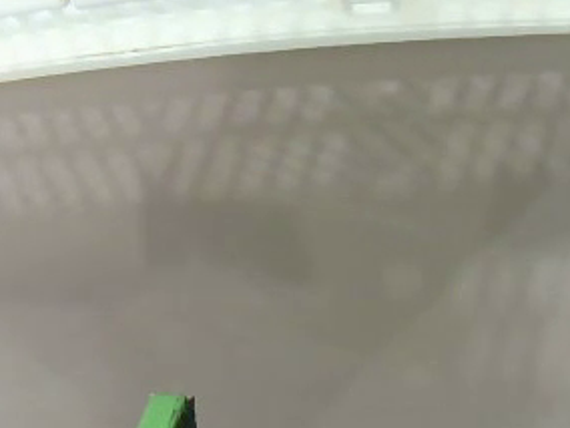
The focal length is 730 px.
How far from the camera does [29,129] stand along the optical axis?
23.9 centimetres

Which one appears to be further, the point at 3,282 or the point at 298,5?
the point at 3,282

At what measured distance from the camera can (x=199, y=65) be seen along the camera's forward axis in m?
0.229

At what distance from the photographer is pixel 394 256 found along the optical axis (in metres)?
0.223

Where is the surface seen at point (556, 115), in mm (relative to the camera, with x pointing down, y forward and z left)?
(-31, 214, -84)

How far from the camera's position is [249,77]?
0.227 metres

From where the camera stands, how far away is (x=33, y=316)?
0.792 ft

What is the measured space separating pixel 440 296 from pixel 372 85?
0.069 m

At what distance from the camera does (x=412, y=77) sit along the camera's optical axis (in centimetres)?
22.0

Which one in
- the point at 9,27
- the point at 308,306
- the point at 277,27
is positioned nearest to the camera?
the point at 9,27

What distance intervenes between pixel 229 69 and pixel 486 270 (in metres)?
0.102

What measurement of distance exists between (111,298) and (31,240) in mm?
35

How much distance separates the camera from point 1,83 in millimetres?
239

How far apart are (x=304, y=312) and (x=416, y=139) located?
0.064 meters

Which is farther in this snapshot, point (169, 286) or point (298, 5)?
point (169, 286)

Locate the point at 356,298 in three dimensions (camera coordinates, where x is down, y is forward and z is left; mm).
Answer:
(26, 225, -22)

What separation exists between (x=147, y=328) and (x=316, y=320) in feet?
0.183

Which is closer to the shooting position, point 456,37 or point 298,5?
point 298,5

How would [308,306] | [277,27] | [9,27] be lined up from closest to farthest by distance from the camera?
[9,27] → [277,27] → [308,306]

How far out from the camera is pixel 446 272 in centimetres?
22.1

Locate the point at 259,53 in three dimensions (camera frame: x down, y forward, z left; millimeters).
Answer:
(-50, 226, 8)

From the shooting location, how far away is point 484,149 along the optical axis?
0.218 meters

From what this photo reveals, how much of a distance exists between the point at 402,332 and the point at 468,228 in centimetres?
3.9
